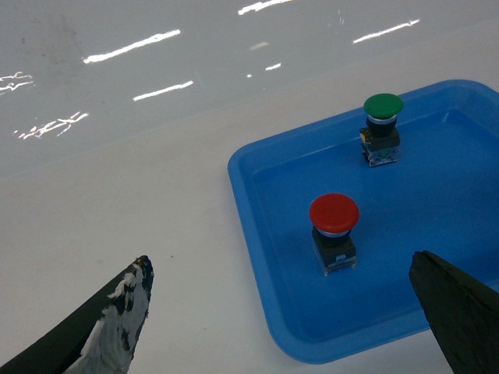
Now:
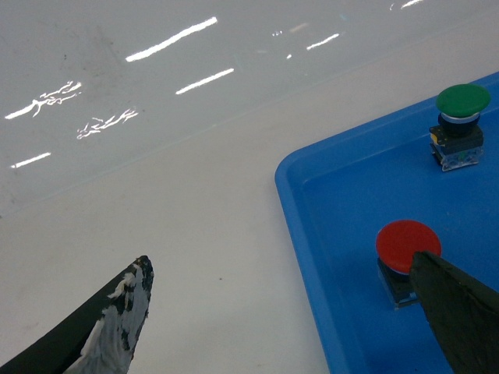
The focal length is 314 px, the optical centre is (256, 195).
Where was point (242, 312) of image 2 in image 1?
[192, 284]
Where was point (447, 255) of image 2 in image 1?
[369, 232]
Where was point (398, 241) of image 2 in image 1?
[327, 209]
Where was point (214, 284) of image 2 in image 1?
[165, 260]
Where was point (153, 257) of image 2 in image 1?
[105, 239]
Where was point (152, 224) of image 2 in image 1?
[106, 208]
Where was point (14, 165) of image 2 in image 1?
out of view
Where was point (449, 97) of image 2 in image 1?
[374, 103]
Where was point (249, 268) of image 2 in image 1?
[200, 246]
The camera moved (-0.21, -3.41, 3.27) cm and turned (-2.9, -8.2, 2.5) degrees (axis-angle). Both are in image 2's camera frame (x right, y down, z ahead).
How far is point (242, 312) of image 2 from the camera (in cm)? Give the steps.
Same point in image 1: (192, 284)
Lens distortion: small
Without the rotation = (192, 284) rotated by (2.9, 8.2, -2.5) degrees = (242, 267)
Shift in y = 267 - 312 = -45 px
Pixels from centre = 267 - 195 = 72 px
Depth = (focal length * move down - pixels from centre * move ahead) / shift = (314 * (-3.41) - 72 * 3.27) / (-45) = (-1070.74 - 235.44) / (-45) = -1306.18 / (-45) = 29.0 cm
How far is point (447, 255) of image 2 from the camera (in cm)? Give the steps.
Same point in image 1: (369, 232)
Lens distortion: small
Without the rotation = (369, 232) rotated by (2.9, 8.2, -2.5) degrees = (424, 212)
Shift in y = 212 - 255 = -43 px
Pixels from centre = 212 - 195 = 17 px
Depth = (focal length * move down - pixels from centre * move ahead) / shift = (314 * (-3.41) - 17 * 3.27) / (-43) = (-1070.74 - 55.59) / (-43) = -1126.33 / (-43) = 26.2 cm
